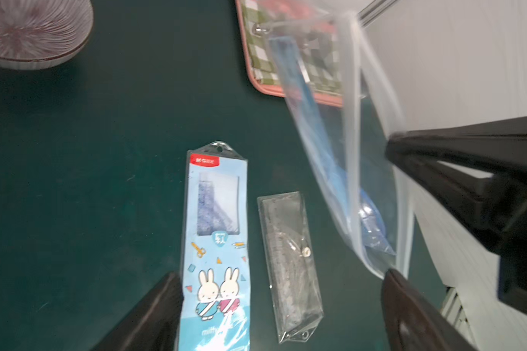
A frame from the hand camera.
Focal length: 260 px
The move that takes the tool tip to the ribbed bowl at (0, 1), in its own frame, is 25.1 centimetres left, 9.0 centimetres up and 19.7 centimetres forward.
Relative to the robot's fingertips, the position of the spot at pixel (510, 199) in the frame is higher.
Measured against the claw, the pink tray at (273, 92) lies left.
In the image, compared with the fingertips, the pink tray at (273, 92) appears higher.
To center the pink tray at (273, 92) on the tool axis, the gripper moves 1.1 centimetres left and 3.9 centimetres down.
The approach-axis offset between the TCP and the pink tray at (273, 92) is 36.9 centimetres.
